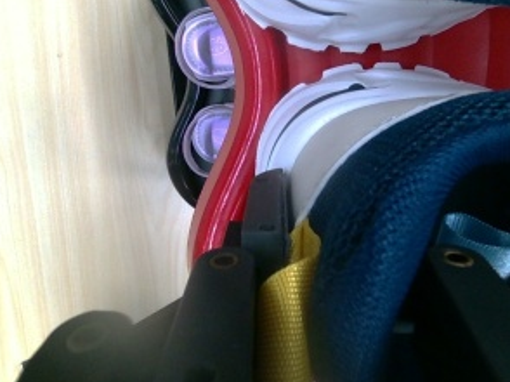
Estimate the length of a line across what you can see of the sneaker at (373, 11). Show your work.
Actual span ≈ 7.9 cm
Edges: (245, 11), (481, 11)
Apparent span = 481 − 245 = 236 px
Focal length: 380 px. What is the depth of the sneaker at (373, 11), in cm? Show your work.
Depth = focal length × actual span ÷ apparent span = 380 × 7.9 ÷ 236 = 12.7 cm
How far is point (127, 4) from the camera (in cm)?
39.3
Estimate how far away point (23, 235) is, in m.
0.418
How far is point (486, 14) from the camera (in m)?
0.126
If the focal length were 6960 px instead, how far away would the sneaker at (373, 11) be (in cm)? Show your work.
Depth = focal length × actual span ÷ apparent span = 6960 × 7.9 ÷ 236 = 233.0 cm
